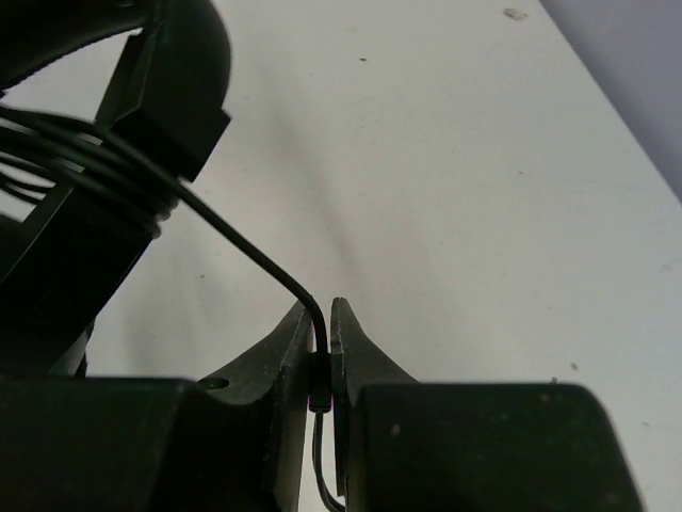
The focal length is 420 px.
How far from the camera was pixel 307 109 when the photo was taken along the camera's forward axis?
46.3 cm

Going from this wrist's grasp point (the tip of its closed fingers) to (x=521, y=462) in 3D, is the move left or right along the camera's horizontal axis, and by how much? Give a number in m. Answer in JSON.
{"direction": "right", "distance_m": 0.020}

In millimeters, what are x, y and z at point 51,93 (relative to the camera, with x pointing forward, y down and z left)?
(446, -183, 314)

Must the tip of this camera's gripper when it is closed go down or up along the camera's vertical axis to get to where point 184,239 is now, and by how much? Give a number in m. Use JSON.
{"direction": "up", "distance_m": 0.038}

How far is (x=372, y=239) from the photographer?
400mm

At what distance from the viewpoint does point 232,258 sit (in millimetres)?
381

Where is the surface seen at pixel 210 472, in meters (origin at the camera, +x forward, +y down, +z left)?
(0.045, 0.023, 0.014)

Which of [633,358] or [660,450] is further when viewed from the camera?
[633,358]

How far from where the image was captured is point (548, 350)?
366 millimetres

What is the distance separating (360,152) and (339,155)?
0.023m

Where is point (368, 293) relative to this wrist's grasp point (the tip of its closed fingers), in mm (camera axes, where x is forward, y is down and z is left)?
(227, 12, -30)

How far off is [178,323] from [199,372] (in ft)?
0.154

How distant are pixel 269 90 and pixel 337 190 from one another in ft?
0.505

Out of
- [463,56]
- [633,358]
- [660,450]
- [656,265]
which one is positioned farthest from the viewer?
[463,56]

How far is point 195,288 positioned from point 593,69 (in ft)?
1.874

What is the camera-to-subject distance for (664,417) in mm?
348

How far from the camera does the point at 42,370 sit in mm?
114

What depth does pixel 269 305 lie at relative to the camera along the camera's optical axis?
36.5cm

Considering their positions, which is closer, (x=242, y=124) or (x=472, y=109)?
(x=242, y=124)

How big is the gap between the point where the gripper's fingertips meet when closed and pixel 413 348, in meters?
0.227

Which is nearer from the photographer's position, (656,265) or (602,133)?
(656,265)

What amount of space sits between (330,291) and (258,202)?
0.381ft

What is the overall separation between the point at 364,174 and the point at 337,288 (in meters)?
0.130

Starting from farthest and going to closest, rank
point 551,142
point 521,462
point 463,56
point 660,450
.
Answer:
1. point 463,56
2. point 551,142
3. point 660,450
4. point 521,462

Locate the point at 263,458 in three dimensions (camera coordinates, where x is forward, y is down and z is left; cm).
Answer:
(6.1, 2.9, 1.1)

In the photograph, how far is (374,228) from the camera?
0.405 meters

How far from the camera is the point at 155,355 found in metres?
0.340
